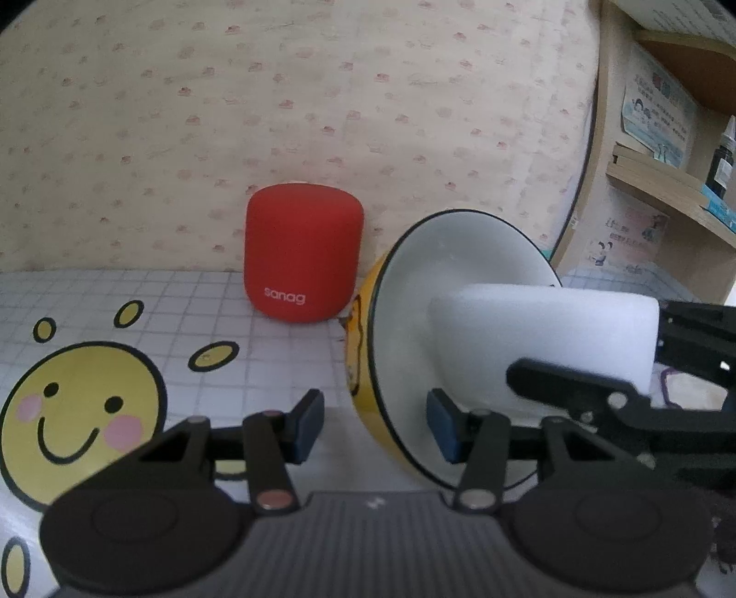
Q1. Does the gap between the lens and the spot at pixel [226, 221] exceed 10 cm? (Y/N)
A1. Y

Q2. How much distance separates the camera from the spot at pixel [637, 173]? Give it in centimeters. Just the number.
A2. 21.5

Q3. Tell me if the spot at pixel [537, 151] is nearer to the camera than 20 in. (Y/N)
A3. Y

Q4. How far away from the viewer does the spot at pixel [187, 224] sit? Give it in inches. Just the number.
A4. 9.1

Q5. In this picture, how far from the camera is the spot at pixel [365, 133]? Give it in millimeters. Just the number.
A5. 222

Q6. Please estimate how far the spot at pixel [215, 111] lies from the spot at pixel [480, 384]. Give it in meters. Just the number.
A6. 0.230

